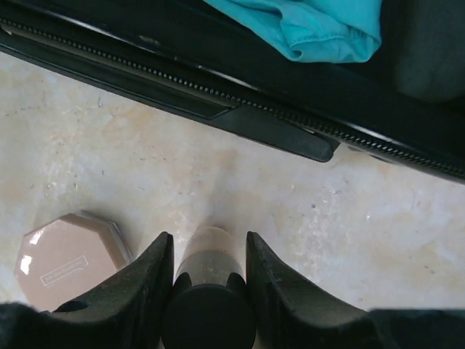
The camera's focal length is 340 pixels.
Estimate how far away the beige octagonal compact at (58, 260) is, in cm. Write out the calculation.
Actual size ≈ 6.8 cm
Opposite edges: (19, 283), (117, 228)
Apparent size = √((117 - 19)² + (283 - 228)²) = 112 px
Depth = focal length × actual size / apparent size = 340 × 6.8 / 112 = 20.6 cm
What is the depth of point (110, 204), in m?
0.233
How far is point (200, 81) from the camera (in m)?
0.113
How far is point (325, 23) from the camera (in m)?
0.144
